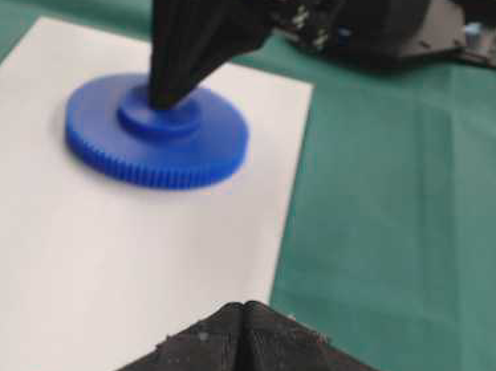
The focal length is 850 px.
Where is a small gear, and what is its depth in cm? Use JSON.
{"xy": [188, 145], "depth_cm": 53.3}
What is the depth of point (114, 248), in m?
0.468
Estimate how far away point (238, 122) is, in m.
0.566
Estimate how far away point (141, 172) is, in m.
0.510
